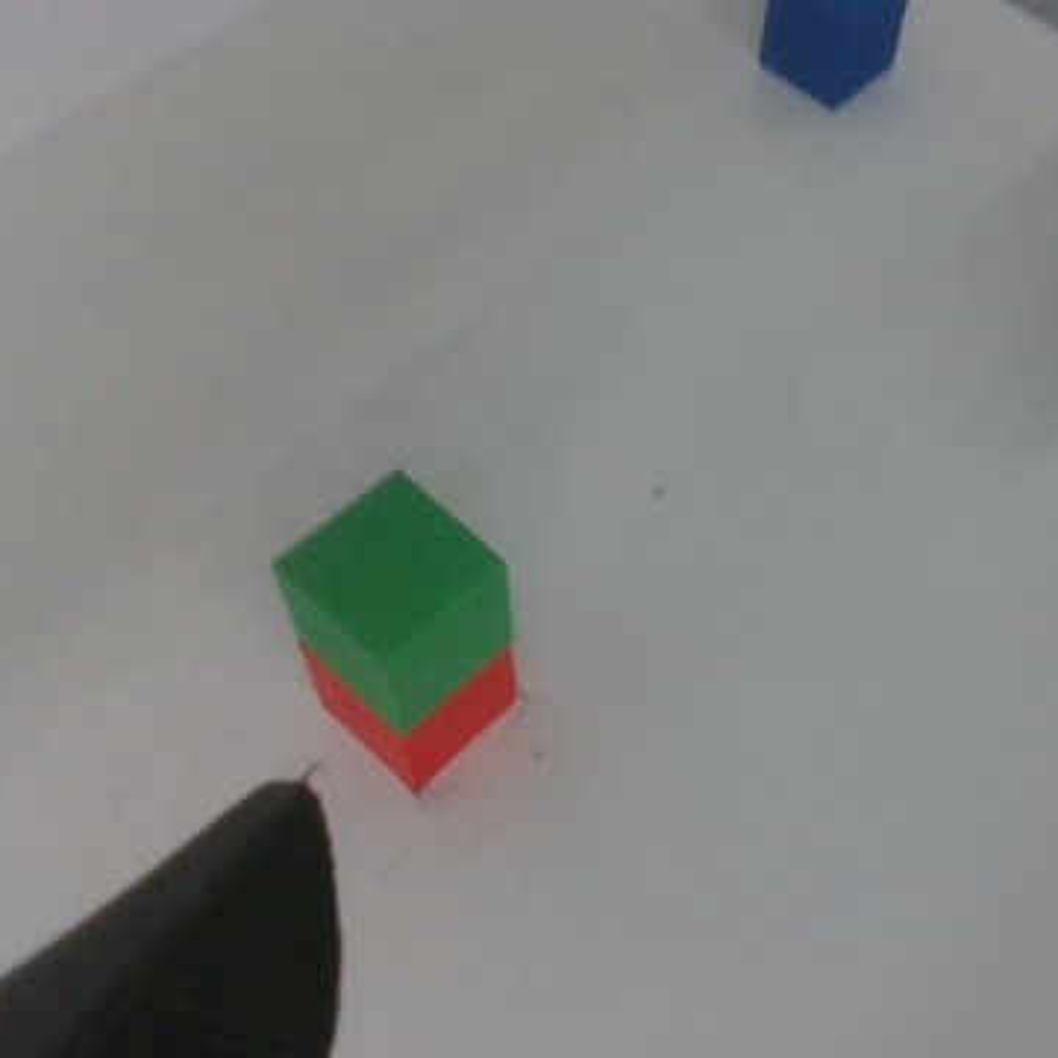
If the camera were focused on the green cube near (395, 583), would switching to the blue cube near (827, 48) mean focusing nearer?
no

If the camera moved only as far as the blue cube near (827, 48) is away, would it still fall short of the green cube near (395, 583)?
no

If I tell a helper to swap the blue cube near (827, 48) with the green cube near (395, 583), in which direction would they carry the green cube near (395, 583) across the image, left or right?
right

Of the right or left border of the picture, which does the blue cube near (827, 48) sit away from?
left

